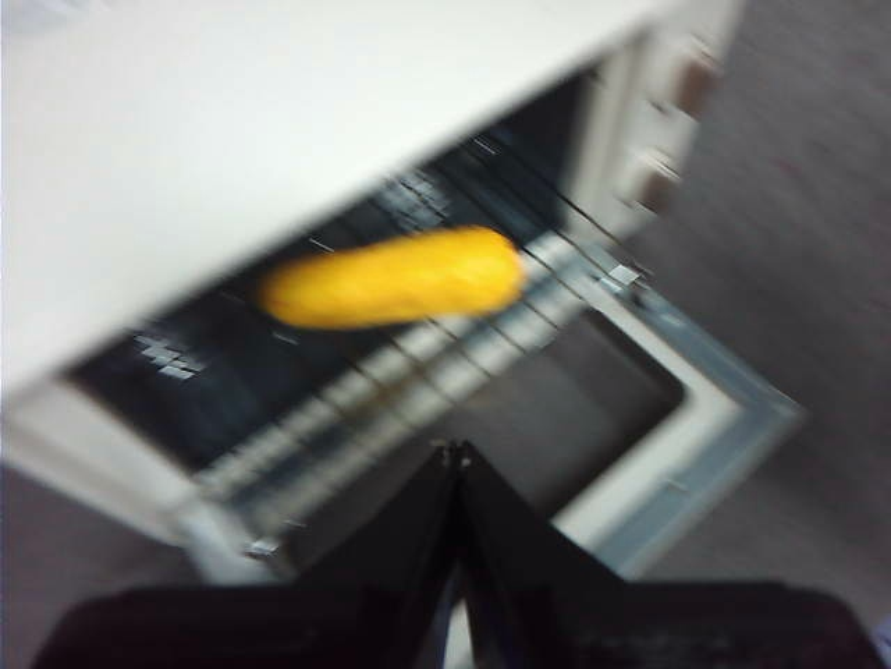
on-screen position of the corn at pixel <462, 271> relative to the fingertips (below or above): above
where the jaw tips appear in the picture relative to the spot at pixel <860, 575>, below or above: above
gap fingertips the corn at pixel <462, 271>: 152 millimeters
